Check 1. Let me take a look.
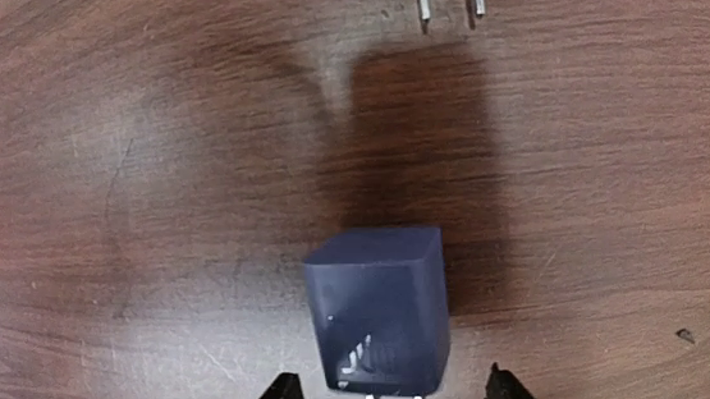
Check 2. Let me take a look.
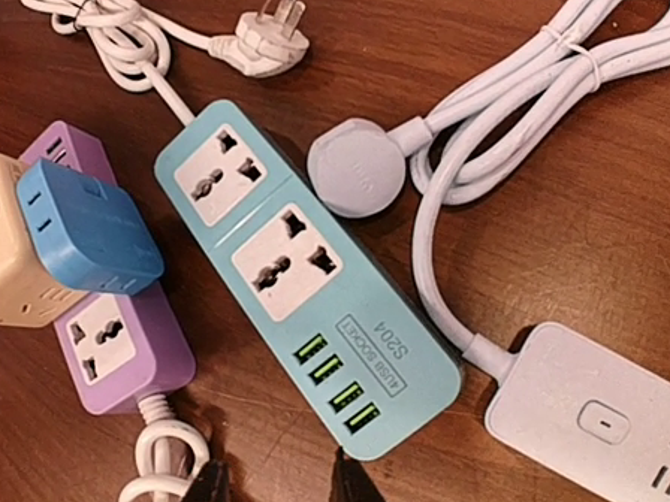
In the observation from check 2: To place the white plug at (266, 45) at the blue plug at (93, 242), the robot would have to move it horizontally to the left in the image.
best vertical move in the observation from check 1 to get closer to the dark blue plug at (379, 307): up
